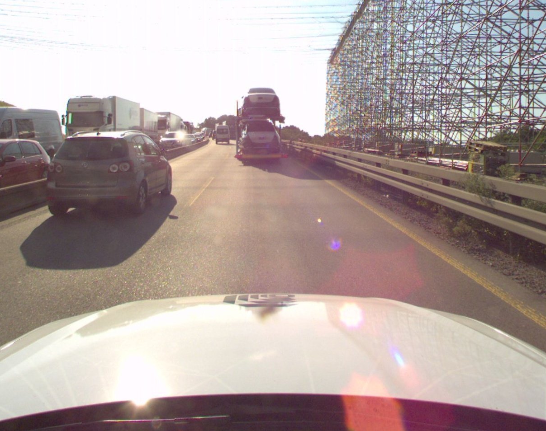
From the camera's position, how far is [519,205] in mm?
5592

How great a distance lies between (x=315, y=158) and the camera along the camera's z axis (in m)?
21.6

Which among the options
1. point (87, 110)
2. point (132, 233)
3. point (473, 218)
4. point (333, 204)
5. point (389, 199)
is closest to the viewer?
point (473, 218)

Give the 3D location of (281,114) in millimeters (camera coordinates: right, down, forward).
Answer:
(402, -4861, 20972)

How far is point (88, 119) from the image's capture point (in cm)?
2685

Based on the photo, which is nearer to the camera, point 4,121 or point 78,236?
point 78,236

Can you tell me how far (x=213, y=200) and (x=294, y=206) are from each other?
1.84 meters

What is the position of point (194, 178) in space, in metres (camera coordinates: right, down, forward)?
(-2.66, -1.24, 14.76)

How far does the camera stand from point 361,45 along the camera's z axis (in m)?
49.6

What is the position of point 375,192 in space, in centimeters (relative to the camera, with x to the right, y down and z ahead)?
(253, -58, 1108)

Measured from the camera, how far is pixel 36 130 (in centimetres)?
1744

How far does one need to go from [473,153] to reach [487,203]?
10.9m

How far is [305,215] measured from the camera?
8.03 m

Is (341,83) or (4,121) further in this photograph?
(341,83)

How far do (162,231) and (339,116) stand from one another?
59.3m

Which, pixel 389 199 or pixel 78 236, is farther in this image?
pixel 389 199

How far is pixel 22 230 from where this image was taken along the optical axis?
23.1ft

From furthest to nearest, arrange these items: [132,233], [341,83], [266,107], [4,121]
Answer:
[341,83] > [266,107] > [4,121] > [132,233]

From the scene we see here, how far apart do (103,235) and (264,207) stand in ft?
11.2

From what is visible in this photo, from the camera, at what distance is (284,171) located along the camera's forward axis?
675 inches

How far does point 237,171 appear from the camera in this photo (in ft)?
56.2

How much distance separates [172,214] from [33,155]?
17.9ft

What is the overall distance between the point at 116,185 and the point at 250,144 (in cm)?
1355
